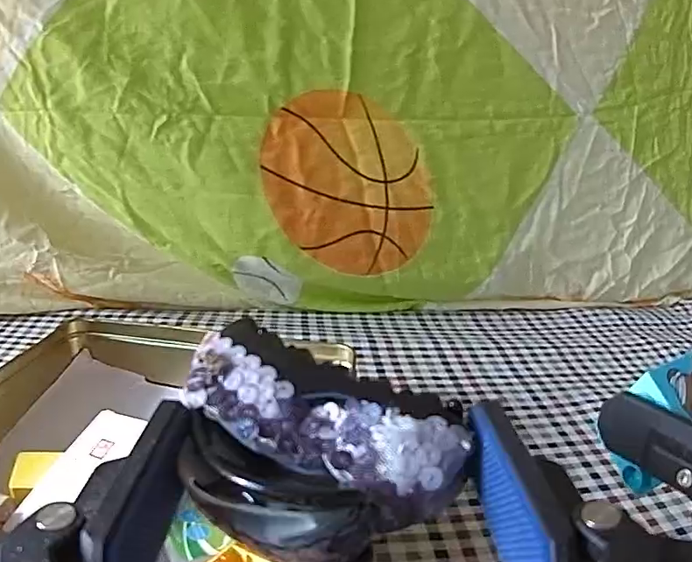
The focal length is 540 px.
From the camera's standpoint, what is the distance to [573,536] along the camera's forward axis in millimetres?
72

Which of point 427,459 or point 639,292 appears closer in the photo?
point 427,459

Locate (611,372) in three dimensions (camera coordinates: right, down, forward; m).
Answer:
(0.230, 0.079, 0.417)

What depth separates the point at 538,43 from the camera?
1.465ft

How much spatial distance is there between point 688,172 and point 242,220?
501 millimetres

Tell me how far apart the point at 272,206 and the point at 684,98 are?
1.561 ft

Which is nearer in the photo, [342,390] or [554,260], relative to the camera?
[342,390]

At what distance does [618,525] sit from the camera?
72mm

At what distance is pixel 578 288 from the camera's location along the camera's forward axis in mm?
538

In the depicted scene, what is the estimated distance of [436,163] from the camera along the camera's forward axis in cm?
45.9

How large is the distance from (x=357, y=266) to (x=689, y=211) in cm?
41.1

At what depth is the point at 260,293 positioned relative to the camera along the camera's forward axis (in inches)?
19.16

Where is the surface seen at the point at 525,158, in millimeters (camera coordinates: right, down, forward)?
(169, -115, 476)

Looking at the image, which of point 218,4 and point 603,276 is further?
point 603,276

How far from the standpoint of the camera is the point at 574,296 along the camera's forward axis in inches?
21.32

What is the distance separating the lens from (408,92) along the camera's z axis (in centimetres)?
43.5

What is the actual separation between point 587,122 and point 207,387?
1.606 feet
